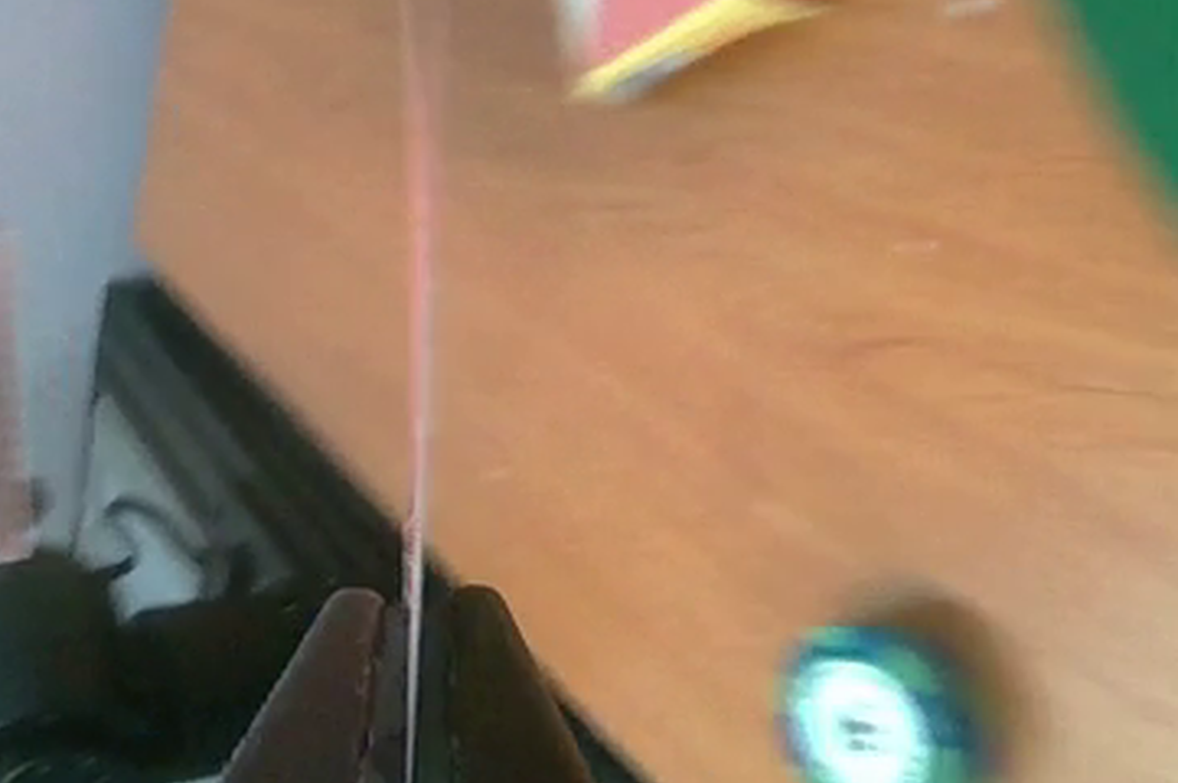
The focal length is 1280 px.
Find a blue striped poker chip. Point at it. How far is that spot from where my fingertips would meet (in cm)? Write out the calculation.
Where the fingertips would meet: at (423, 659), depth ~ 9.5 cm
Blue striped poker chip: at (882, 732), depth ~ 24.3 cm
Forward = object depth - fingertip depth = 24.3 - 9.5 = 14.8 cm
Right of the fingertips ~ 9.0 cm
Down from the fingertips ~ 6.7 cm
Total distance = sqrt(forward**2 + right**2 + down**2) = sqrt(14.8**2 + 9.0**2 + 6.7**2) = 18.6 cm
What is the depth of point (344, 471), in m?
0.47
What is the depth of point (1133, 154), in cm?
22.2
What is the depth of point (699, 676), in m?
0.31
